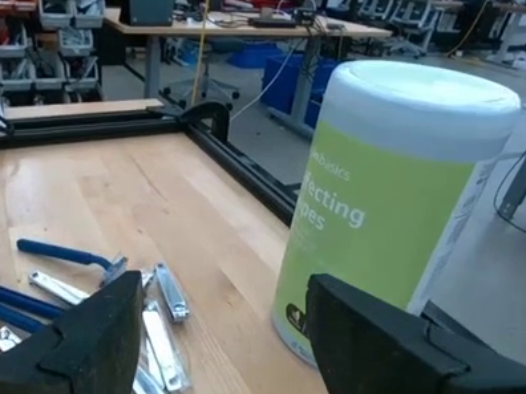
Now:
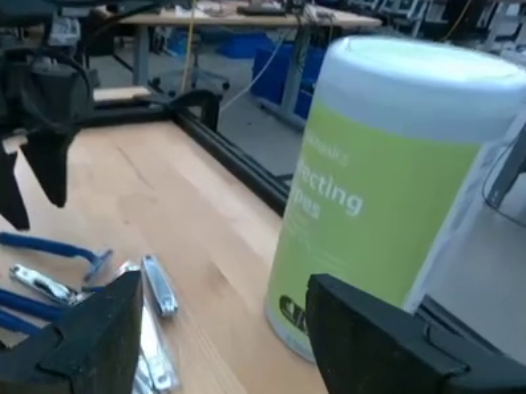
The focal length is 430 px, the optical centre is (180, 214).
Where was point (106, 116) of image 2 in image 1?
[120, 127]
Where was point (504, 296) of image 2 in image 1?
[515, 308]
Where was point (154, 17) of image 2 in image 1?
[166, 29]
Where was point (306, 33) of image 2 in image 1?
[316, 44]
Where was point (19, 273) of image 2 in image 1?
[38, 279]
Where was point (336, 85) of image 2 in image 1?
[340, 106]
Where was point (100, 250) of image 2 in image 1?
[115, 257]
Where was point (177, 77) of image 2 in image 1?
[187, 86]
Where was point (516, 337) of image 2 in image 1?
out of view
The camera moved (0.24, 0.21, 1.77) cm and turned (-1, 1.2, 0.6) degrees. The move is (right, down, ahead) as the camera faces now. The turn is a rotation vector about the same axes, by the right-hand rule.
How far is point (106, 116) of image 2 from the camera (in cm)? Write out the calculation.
In image 1: (120, 127)
Lens distortion: small
With the camera's turn undone = (120, 127) rotated by (1, -1.2, -0.6) degrees = (110, 120)
Shift in x = 110 - 106 = 4 px, too small to triangulate
Depth ≈ 66.9 cm
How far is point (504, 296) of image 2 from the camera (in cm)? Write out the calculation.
In image 1: (515, 308)
Lens distortion: too large to triangulate
Depth ≈ 169.4 cm
